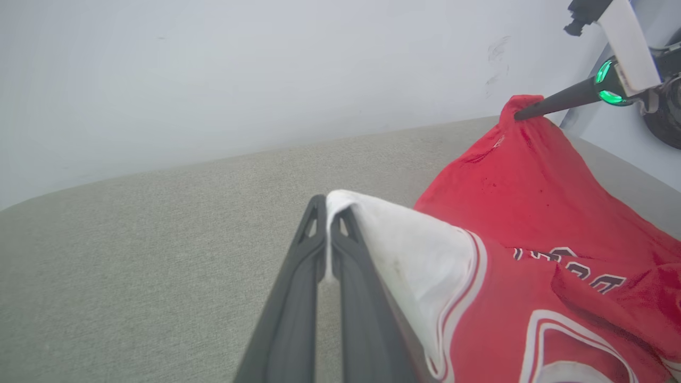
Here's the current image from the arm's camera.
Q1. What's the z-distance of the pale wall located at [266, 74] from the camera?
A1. Somewhere near 562mm.

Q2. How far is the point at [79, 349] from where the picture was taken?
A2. 207mm or so.

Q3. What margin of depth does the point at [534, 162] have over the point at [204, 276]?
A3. I'd say 46mm.

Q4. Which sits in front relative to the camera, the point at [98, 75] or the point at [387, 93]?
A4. The point at [98, 75] is closer.

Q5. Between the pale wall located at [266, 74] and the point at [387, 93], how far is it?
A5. It's about 311mm.

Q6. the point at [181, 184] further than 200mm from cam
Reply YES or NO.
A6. YES

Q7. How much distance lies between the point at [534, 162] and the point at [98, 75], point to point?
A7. 720mm or so.

